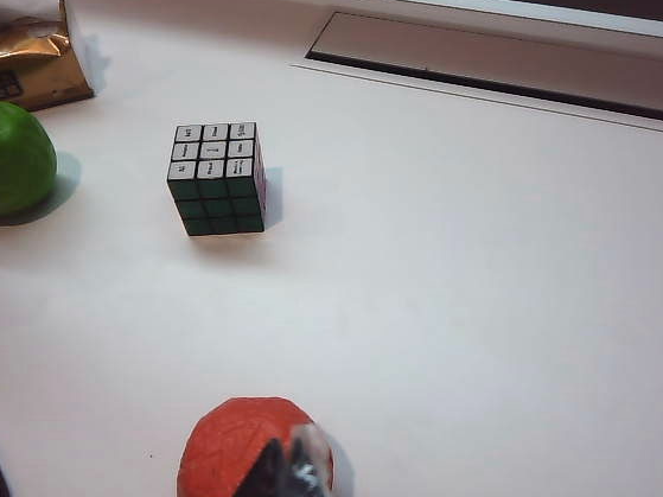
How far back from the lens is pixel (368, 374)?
The camera is 13 in from pixel (368, 374).
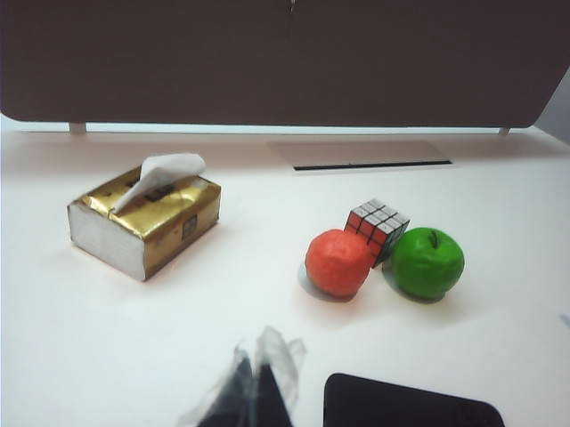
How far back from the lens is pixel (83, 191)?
The camera is 20 in from pixel (83, 191).
